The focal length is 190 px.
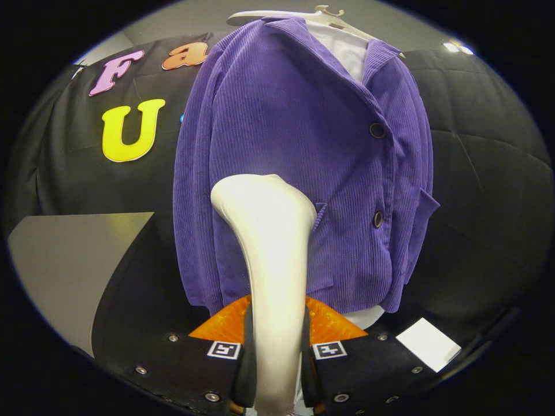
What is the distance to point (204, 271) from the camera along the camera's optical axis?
0.22 m

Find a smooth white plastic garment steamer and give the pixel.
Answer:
(272, 248)

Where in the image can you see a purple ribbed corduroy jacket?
(295, 150)

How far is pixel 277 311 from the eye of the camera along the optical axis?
100 millimetres

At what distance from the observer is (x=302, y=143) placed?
188mm

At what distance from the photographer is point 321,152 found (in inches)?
7.64

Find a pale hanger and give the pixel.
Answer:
[278,14]

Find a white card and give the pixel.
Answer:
[428,344]

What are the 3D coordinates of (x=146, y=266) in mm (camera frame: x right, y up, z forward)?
(-178, -89, 200)

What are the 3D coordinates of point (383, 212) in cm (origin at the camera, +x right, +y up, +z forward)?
(13.6, -0.6, 21.8)

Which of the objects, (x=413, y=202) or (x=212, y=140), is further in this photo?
(x=413, y=202)

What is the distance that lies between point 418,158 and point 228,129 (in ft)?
0.79

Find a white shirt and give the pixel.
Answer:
[347,49]

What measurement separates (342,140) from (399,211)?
13.0 centimetres

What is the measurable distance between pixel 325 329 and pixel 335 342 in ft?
0.07

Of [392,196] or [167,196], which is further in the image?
[167,196]

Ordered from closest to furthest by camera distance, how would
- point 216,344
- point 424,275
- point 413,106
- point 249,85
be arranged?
1. point 216,344
2. point 249,85
3. point 413,106
4. point 424,275

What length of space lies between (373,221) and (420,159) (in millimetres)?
123

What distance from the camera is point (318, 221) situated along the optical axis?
216mm

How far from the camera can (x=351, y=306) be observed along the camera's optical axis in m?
0.25

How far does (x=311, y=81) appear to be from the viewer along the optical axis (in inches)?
6.39

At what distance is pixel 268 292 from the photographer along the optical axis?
0.11 metres
